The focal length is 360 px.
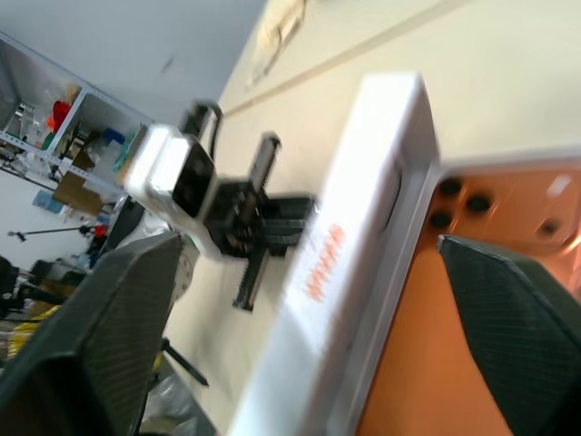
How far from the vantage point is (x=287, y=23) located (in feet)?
1.89

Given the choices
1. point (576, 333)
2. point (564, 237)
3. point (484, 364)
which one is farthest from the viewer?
point (564, 237)

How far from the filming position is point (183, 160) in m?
0.21

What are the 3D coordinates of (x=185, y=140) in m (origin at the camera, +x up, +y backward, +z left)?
(0.045, -0.212, 0.060)

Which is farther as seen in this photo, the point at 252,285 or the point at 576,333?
the point at 252,285

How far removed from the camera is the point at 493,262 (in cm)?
7.6

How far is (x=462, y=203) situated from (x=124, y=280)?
0.580 feet

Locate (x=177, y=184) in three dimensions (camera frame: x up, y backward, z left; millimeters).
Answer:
(18, -205, 62)

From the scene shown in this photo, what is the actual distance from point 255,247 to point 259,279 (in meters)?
0.02

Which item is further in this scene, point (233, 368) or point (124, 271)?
point (233, 368)

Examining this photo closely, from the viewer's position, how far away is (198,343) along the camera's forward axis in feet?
1.33

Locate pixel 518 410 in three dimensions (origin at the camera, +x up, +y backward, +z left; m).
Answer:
(-0.037, -0.067, -0.044)

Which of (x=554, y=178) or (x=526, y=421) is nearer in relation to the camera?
(x=526, y=421)

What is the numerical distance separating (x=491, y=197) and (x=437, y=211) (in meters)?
0.03

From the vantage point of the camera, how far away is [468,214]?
0.18 metres

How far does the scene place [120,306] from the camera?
0.210 ft

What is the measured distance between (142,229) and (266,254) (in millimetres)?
120

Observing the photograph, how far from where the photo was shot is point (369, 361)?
7.26 inches

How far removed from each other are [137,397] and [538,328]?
3.01 inches

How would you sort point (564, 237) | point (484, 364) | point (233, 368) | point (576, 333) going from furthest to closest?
point (233, 368) → point (564, 237) → point (484, 364) → point (576, 333)

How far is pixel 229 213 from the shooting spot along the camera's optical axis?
23.4cm

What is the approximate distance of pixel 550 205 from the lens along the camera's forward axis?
15.9cm

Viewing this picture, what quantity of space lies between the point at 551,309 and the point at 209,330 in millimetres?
378
